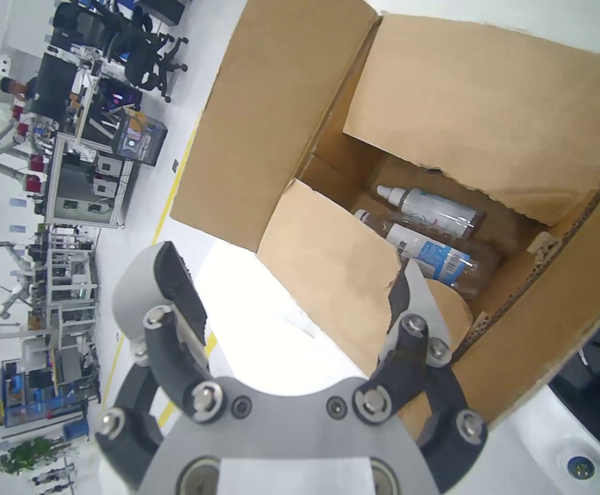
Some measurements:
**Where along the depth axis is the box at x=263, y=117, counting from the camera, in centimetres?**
~23.7 cm.

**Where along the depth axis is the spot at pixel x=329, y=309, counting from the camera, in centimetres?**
~23.3 cm.

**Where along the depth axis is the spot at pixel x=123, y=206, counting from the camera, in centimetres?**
~325.8 cm.

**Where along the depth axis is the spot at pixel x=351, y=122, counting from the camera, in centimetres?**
~25.2 cm.

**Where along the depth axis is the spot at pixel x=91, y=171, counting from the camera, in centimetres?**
~277.6 cm.

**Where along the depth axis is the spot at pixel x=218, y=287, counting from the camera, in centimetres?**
~63.8 cm.

